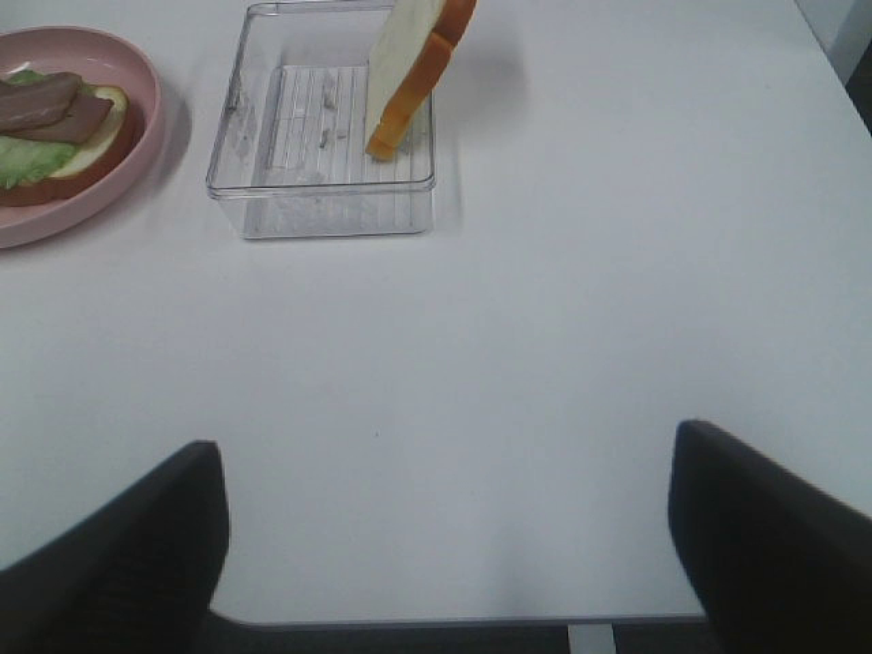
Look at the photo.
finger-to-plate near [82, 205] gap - 0.385 m
